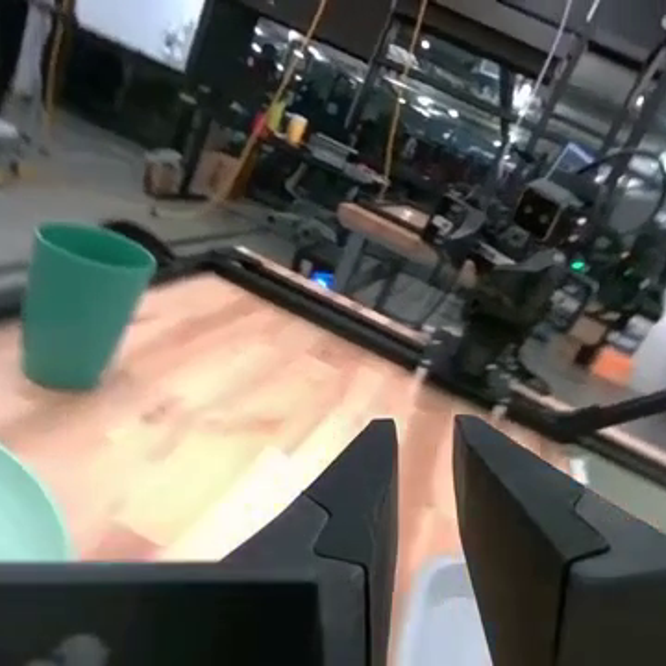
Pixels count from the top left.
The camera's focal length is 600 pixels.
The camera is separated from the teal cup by 38 cm.
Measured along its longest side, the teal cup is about 12 cm.
